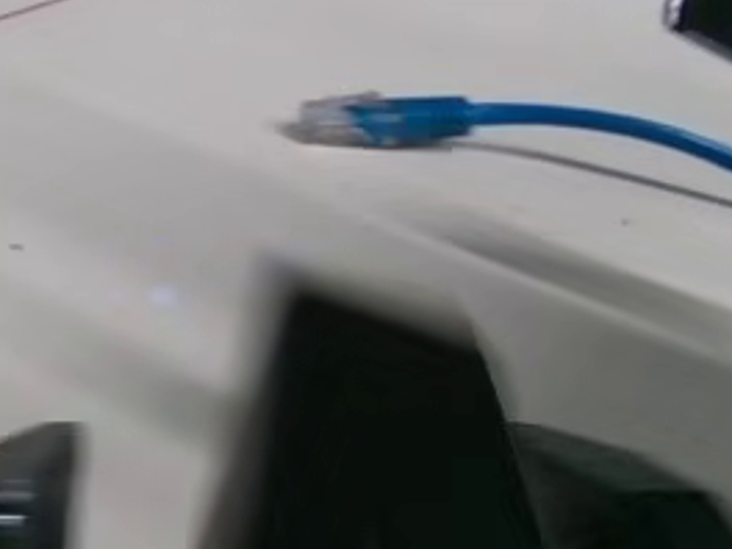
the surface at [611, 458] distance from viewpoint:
93 mm
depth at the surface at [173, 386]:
159 mm
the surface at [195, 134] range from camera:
241 mm
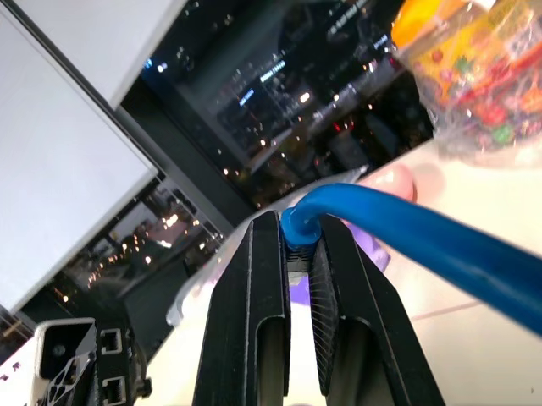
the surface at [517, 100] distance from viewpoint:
379 mm
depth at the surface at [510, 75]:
369 mm
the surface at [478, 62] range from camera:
370 mm
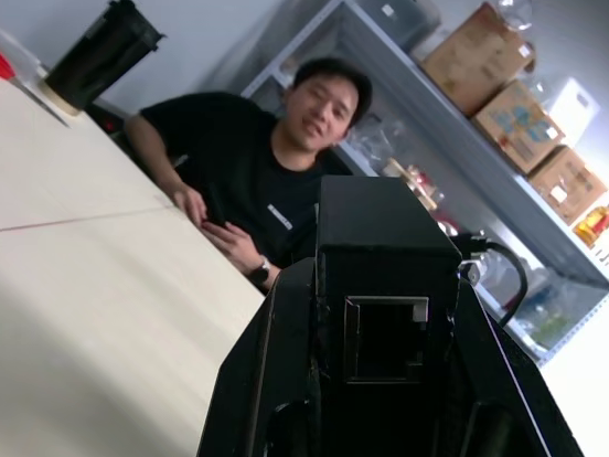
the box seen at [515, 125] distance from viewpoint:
1351 mm
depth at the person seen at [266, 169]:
1045 mm
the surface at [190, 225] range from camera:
792 mm
